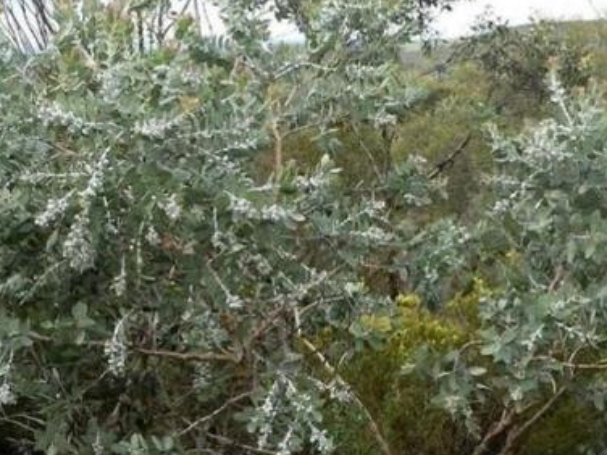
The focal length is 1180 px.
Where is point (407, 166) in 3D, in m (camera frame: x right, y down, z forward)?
(0.40, -0.23, 4.57)

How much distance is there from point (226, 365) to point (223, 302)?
2.04 feet

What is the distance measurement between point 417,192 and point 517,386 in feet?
3.47

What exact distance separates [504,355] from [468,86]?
1024cm

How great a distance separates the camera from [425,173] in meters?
4.79

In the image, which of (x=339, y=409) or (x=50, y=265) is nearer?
(x=50, y=265)

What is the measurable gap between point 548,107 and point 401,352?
1196 mm

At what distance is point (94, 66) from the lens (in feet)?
11.6

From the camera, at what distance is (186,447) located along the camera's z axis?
4.84m

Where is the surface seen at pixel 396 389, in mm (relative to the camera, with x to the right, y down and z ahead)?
(394, 690, 4976)

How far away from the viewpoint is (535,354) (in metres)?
3.93

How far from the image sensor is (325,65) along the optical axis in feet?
13.6

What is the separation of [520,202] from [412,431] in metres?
1.34

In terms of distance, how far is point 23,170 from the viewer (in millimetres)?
3601

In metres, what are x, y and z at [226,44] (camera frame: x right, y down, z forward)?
(-0.26, -0.61, 4.01)

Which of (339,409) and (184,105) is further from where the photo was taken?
(339,409)

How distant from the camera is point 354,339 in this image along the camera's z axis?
162 inches

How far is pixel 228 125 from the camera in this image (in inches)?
142

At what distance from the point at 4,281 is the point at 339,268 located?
1120 millimetres

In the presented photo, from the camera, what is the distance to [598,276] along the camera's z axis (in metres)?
3.95
